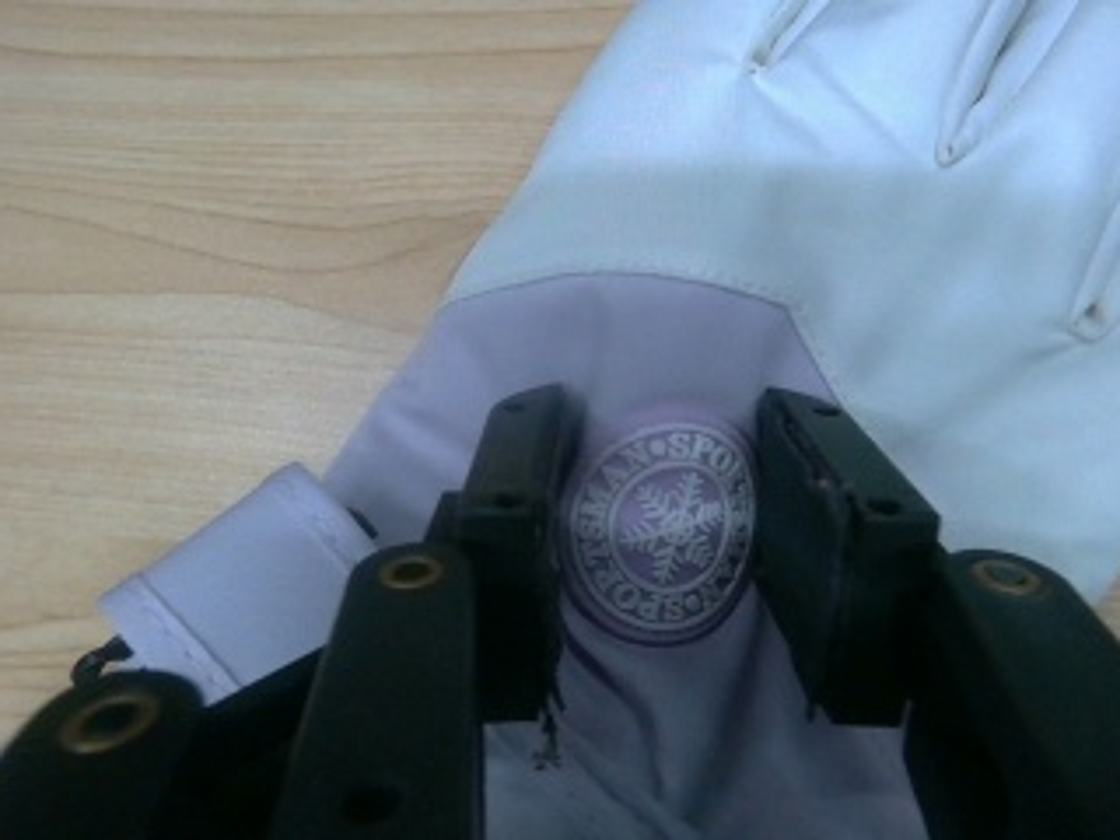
Ignore everything else; how wide is the round snowflake logo?
2.3cm
What's the range from the camera to the round snowflake logo?
9.9cm
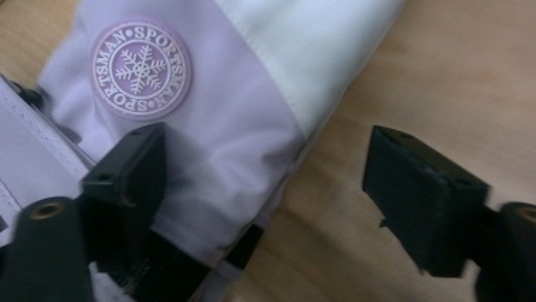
Ignore everything else; how wide is the snowflake badge?
3.4cm
What's the range from the camera to the snowflake badge?
10.3cm
